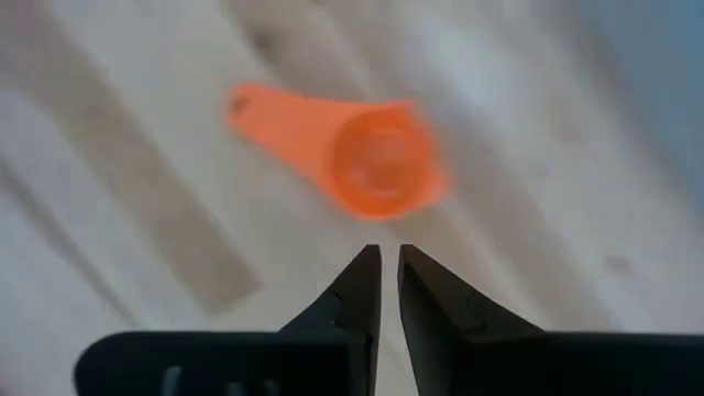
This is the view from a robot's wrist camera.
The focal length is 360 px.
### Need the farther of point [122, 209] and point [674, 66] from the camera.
point [122, 209]

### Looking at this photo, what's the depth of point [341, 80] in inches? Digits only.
8.4

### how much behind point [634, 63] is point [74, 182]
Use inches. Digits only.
1.4

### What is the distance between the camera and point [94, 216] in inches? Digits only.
9.2

